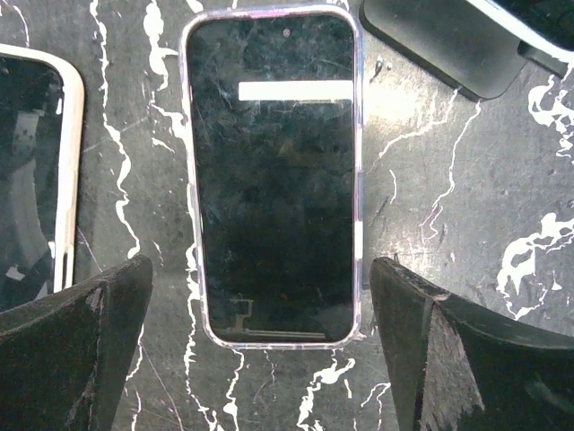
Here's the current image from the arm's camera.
Okay, the point at column 145, row 135 versus the point at column 126, row 399: which one's closer to the camera? point at column 145, row 135
Let me know the depth of the point at column 151, row 145. [mm] Leave out the unit. 180
Camera-to-point at column 380, row 155 range in mm? Leave out the unit. 177
I'm wondering how far the point at column 380, row 155 is from the point at column 421, row 373. [mm] Leave out the unit. 104
How far back from the lens is the point at column 140, row 220 in mm? Leave out the unit. 187
Given the point at column 421, row 373 and the point at column 497, row 244, return the one closer to the camera. point at column 421, row 373
Work out how far the point at column 497, row 244 is from the point at column 145, row 135. [mm] Leave out the unit. 172
